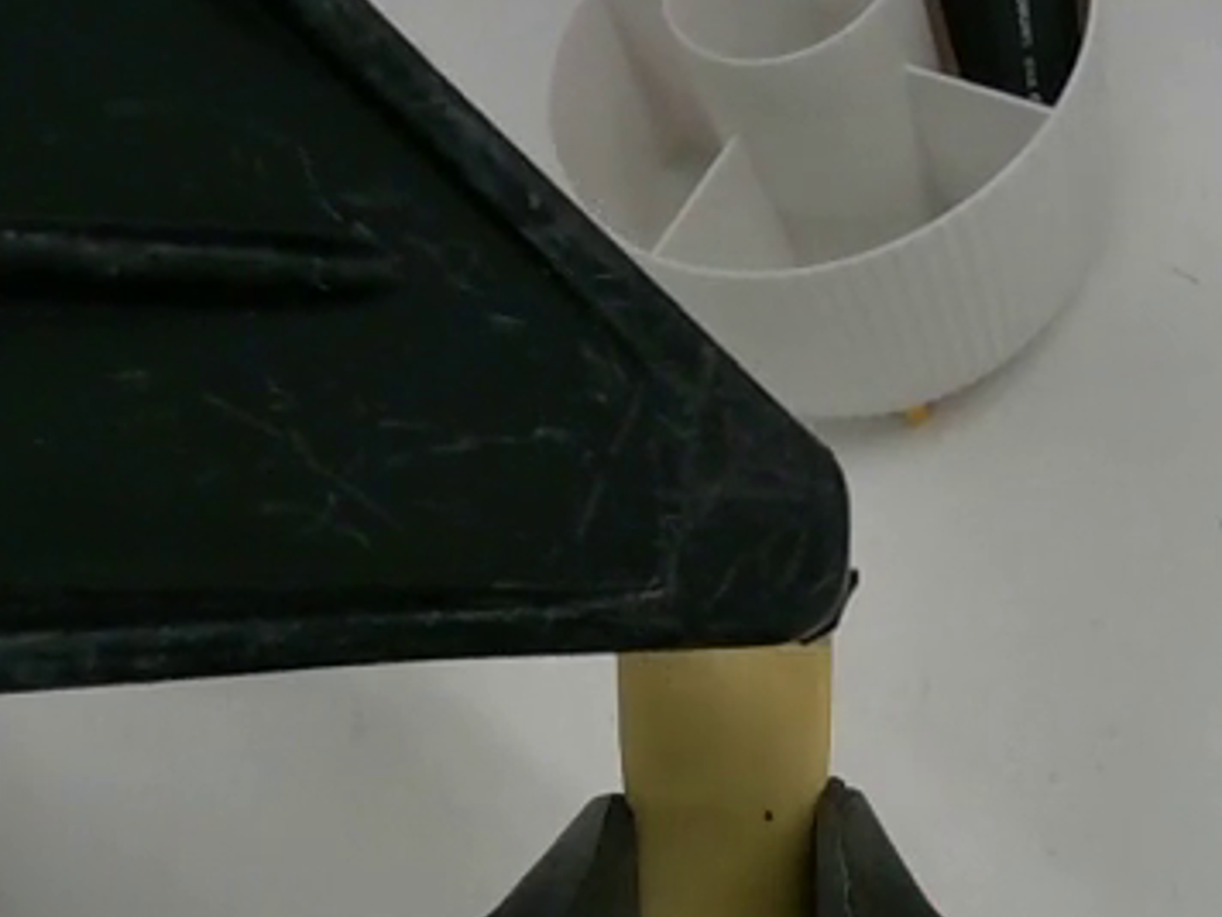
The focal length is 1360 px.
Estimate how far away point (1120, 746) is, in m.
0.359
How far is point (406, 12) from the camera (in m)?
0.539
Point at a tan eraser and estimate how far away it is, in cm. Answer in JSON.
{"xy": [725, 726], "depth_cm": 13.2}
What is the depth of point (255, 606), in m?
0.084
